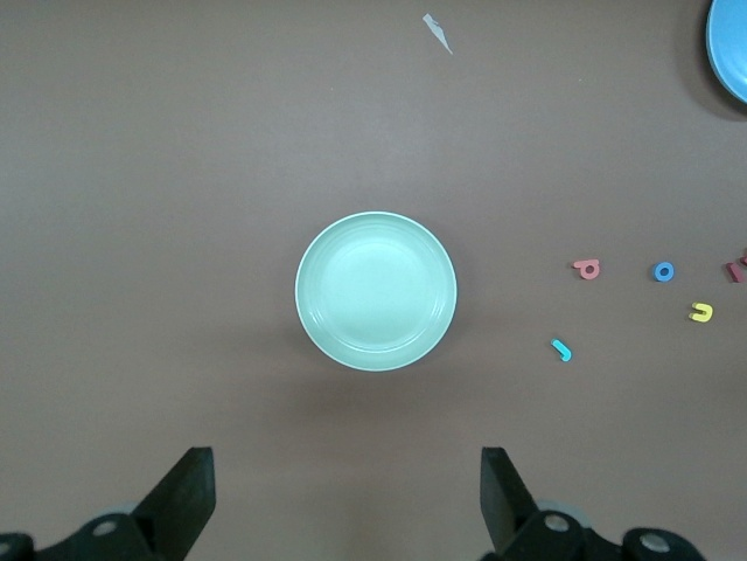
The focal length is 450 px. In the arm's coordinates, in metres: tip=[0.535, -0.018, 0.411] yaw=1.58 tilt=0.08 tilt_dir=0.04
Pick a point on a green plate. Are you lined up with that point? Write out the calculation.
Green plate: pixel (375, 279)
Spot straight below the gripper: (368, 279)
Offset right in the image ≈ 0.009 m
Offset up in the image ≈ 0.000 m
Image right, in the arm's axes = (cos(yaw), sin(yaw)) = (cos(1.58), sin(1.58)) = (-0.009, 1.000)
Image up, in the arm's axes = (-sin(yaw), cos(yaw)) = (-1.000, -0.009)
Move = offset right × image right + offset up × image up = 0.009 × (-0.009, 1.000) + 0.000 × (-1.000, -0.009) = (0.000, 0.009) m
Goal = tip + move = (0.535, -0.018) + (0.000, 0.009) = (0.535, -0.009) m
Length of the move = √(0.000² + 0.009²) = 0.009 m
Lined up (within 0.02 m)? 0.009 < 0.02, so yes
